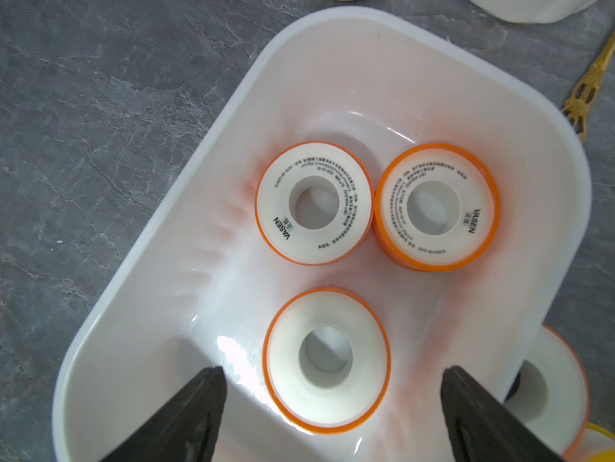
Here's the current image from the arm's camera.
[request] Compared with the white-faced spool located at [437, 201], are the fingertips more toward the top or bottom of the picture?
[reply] bottom
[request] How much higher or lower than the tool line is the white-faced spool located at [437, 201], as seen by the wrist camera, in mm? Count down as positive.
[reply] -31
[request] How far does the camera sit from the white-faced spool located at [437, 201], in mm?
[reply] 163
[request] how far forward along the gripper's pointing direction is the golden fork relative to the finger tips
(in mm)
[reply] 132
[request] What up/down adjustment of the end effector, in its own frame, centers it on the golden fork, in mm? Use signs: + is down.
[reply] -78
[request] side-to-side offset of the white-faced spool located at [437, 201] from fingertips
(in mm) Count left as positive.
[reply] -64
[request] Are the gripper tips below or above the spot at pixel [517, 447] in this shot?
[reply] above
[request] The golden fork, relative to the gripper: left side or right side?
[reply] right
